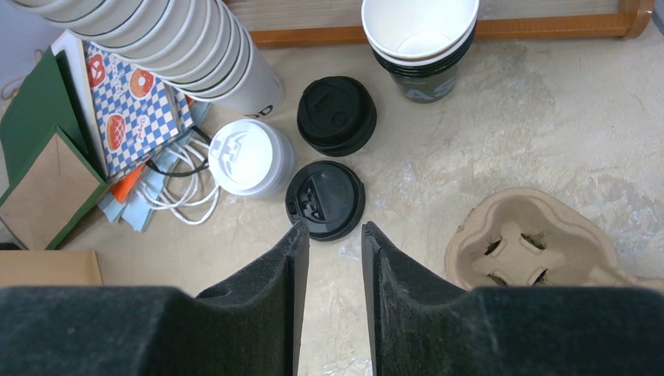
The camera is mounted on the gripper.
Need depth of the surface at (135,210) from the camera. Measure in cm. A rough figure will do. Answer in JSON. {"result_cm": 47}
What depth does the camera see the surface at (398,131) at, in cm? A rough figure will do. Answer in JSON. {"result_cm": 38}
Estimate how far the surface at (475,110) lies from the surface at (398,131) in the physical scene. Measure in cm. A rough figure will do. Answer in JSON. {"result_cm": 8}
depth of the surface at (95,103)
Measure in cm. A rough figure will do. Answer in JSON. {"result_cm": 49}
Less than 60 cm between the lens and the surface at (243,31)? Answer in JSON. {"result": true}
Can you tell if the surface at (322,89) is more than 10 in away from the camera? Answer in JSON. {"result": true}
